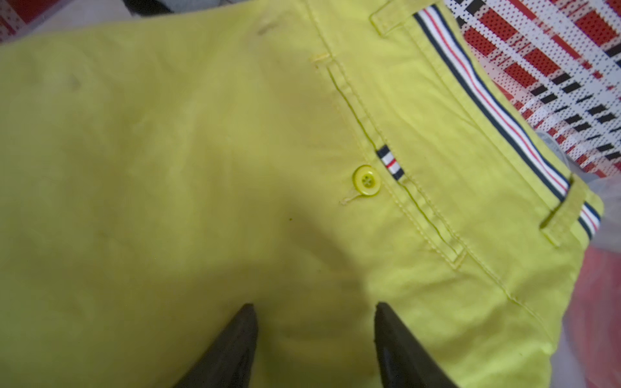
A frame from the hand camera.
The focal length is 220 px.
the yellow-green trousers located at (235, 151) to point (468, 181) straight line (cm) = 14
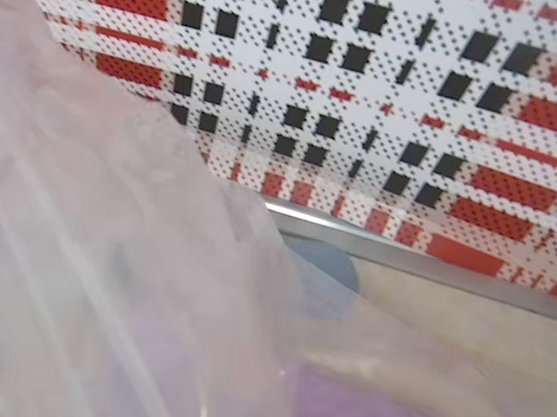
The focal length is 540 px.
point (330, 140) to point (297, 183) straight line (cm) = 5
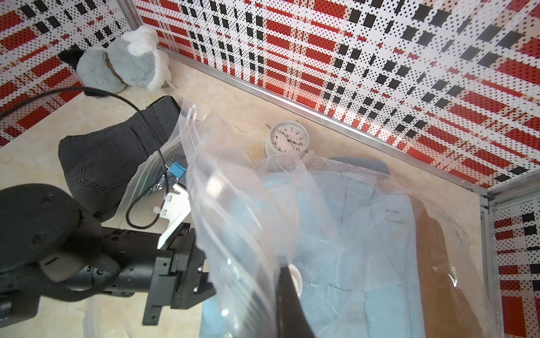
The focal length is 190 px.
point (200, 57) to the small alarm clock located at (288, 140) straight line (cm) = 46
